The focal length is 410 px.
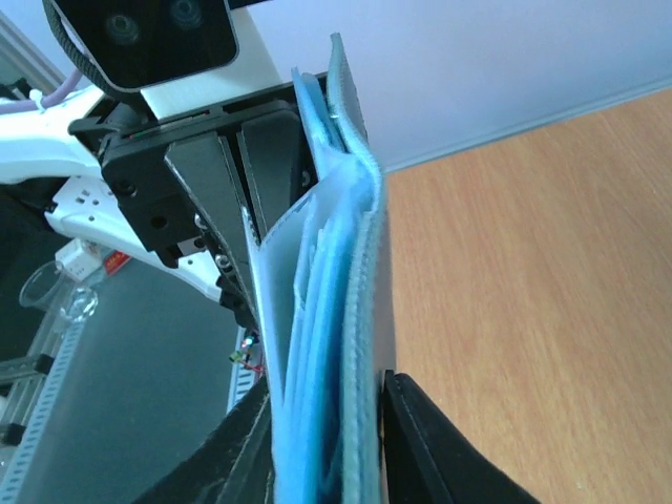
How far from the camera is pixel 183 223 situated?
0.17 meters

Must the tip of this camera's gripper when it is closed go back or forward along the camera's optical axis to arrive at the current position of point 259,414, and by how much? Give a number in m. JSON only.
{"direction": "back", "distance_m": 0.025}

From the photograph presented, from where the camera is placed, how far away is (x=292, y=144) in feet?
0.44

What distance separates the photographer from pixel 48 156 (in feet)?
1.03

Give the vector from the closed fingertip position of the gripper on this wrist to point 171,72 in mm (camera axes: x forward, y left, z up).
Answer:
(32, 51, 88)

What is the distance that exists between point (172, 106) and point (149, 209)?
0.133 ft

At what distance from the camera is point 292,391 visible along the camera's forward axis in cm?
7.4

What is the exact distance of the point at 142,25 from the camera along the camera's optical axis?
4.47 inches

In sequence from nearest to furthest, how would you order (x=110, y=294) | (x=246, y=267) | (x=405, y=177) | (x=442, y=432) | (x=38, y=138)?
(x=442, y=432) → (x=246, y=267) → (x=38, y=138) → (x=405, y=177) → (x=110, y=294)

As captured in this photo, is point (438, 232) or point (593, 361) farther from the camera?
point (438, 232)

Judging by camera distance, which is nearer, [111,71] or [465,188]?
[111,71]

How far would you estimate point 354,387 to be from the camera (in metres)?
0.07

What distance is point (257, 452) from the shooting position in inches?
2.49

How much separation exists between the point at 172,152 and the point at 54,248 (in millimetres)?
947

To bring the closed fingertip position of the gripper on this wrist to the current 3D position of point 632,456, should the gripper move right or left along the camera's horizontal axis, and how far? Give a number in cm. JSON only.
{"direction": "right", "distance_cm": 25.5}

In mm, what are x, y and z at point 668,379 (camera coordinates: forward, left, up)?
(370, -304, -118)

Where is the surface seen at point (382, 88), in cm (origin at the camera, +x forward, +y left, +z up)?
(62.2, -7.5, 24.2)

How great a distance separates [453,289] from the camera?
507 millimetres

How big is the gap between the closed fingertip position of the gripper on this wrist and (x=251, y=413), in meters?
0.03

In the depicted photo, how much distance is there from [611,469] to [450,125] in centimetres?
51.0

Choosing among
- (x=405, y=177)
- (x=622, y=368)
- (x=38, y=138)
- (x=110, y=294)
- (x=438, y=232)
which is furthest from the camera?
(x=110, y=294)

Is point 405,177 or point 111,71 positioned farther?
point 405,177

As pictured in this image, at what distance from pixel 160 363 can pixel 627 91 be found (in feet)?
2.66

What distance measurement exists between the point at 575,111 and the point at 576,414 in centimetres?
47.1

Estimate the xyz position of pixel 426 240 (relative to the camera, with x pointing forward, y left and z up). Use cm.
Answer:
(56.4, -12.8, 1.1)

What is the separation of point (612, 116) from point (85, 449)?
0.87 metres

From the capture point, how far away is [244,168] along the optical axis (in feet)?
0.44
